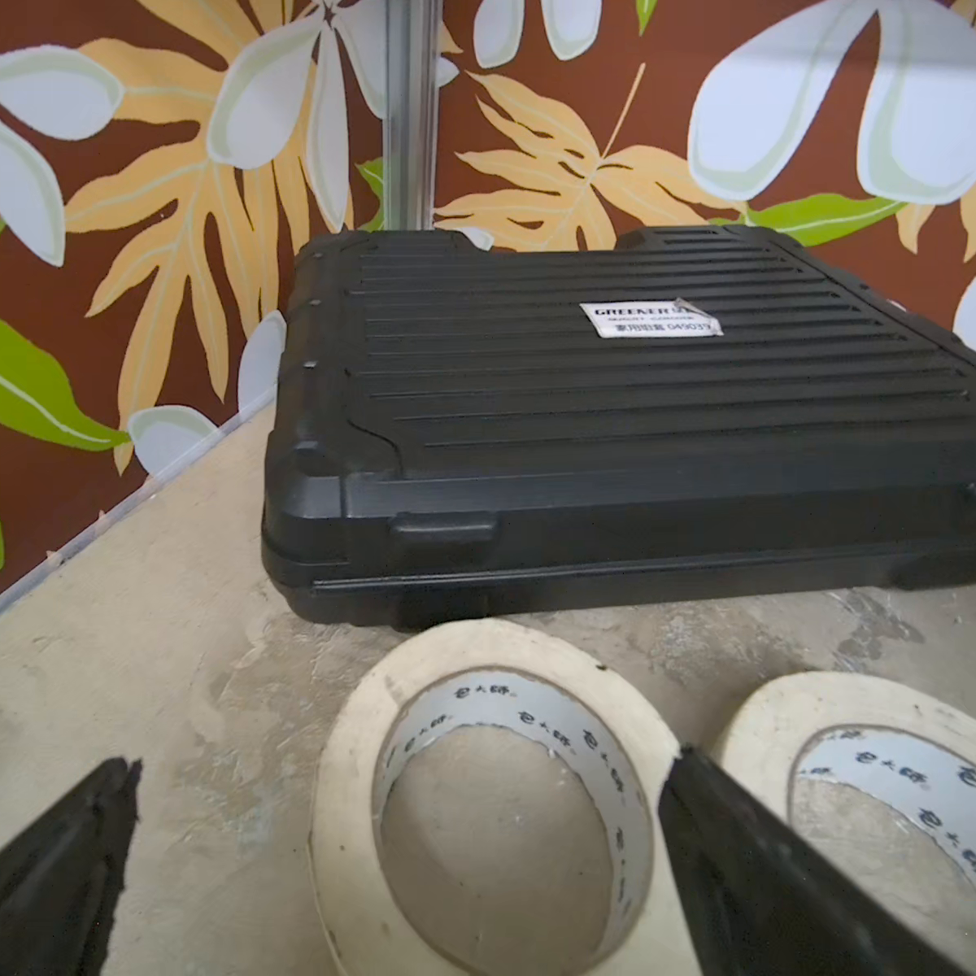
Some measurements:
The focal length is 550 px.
* **required lateral move for the cream art tape roll @ [973, 777]:** Right
* **the cream art tape roll @ [973, 777] forward separation from the jaw tips along the gripper's axis:** 0.05 m
